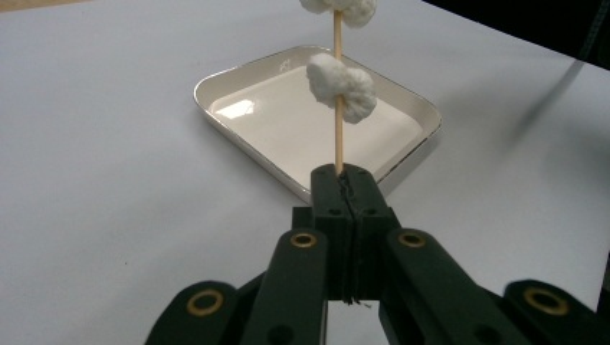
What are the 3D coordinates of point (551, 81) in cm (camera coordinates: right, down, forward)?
(29.3, -10.7, 36.5)

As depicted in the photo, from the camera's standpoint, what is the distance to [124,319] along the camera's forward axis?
0.425ft

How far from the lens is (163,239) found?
0.518ft

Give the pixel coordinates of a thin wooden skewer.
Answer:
(338, 132)

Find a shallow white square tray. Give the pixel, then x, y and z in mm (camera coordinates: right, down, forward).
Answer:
[245, 86], at (-48, -71, 258)

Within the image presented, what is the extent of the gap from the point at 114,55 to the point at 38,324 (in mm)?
230

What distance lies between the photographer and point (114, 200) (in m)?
0.17

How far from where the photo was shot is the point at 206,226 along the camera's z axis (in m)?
0.17

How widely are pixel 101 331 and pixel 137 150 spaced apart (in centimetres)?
11.0

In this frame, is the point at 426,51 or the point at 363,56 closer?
the point at 363,56

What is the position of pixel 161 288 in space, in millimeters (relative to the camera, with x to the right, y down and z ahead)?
(-64, 53, 141)

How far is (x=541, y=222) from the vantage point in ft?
0.66

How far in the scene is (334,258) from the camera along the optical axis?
0.08 m

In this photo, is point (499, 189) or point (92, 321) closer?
point (92, 321)

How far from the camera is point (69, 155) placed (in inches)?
7.37

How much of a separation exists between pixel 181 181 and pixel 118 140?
2.28 inches

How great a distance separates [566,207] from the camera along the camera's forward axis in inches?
8.50

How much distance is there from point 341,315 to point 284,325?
10.5cm

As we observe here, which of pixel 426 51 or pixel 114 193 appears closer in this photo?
pixel 114 193
